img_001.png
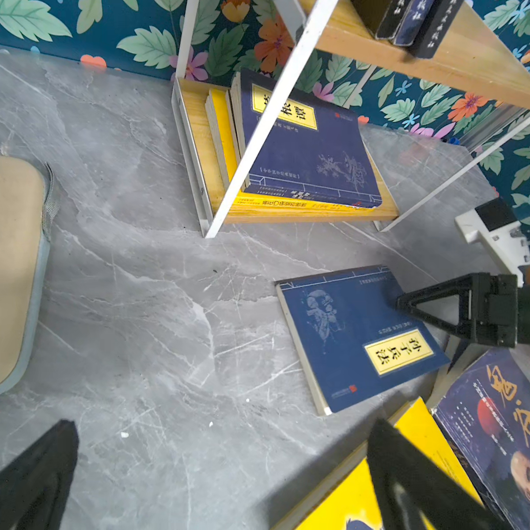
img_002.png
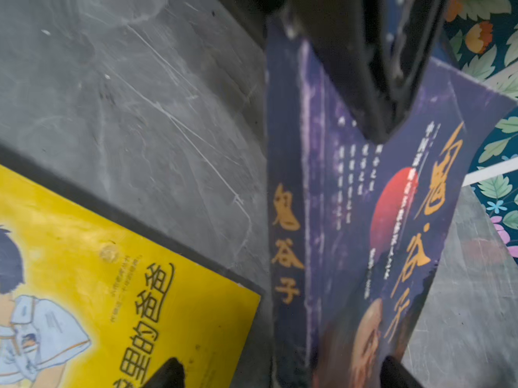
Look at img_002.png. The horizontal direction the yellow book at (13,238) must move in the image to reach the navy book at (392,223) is right.
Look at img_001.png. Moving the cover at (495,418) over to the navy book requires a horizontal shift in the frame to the left.
